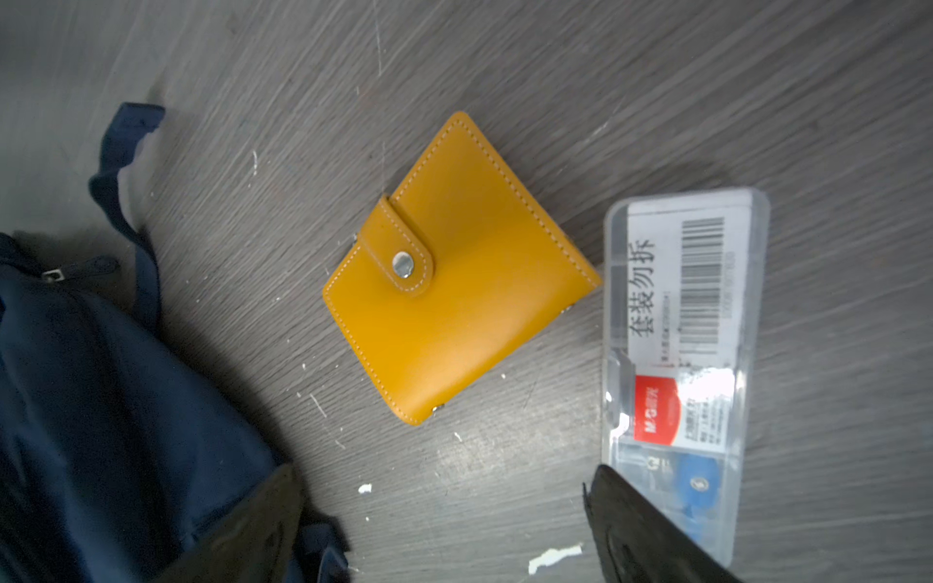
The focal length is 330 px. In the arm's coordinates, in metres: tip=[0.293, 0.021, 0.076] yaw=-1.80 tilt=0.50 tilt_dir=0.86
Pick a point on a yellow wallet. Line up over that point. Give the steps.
Yellow wallet: at (454, 282)
Going straight down, the gripper lands at: (508, 375)
Error right in the image ≈ -0.017 m
Error up in the image ≈ 0.044 m
Image right, in the arm's axes = (cos(yaw), sin(yaw)) = (cos(-1.80), sin(-1.80)) = (-0.227, -0.974)
Image up, in the arm's axes = (-sin(yaw), cos(yaw)) = (0.974, -0.227)
Move = error right × image right + error up × image up = -0.017 × (-0.227, -0.974) + 0.044 × (0.974, -0.227) = (0.047, 0.007) m
Goal = tip + move = (0.293, 0.021) + (0.047, 0.007) = (0.340, 0.028) m
Distance to move = √(0.047² + 0.007²) = 0.048 m
Lined up already (within 0.02 m)? 0.048 ≥ 0.02, so no
